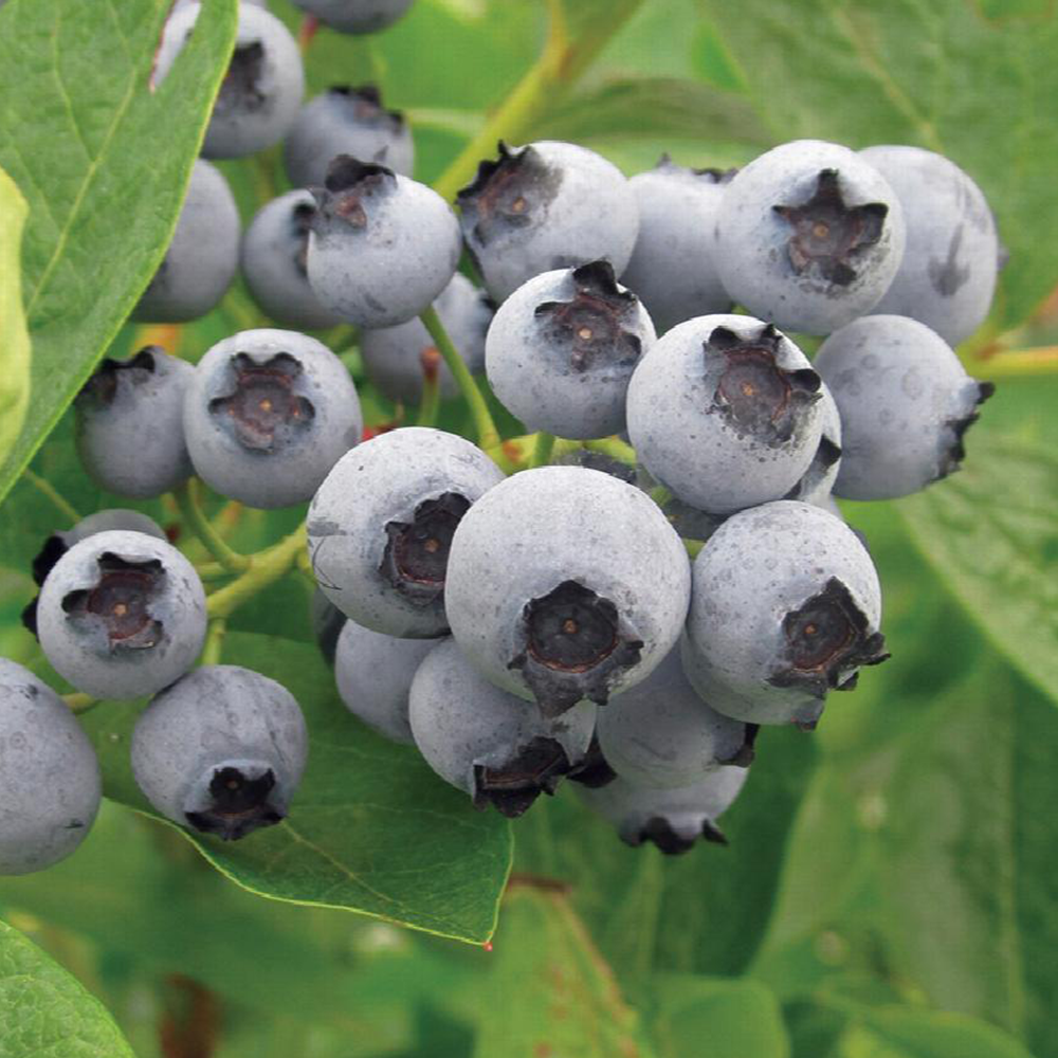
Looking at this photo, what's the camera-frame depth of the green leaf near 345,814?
It's 17.9 cm away.
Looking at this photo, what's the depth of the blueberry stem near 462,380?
It's 17.7 cm away.
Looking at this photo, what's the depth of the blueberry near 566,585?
It's 14.4 cm away.
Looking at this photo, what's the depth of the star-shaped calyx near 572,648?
It's 14.6 cm away.
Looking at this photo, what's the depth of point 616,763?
It's 16.7 cm away.
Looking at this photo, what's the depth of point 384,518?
It's 15.3 cm away.
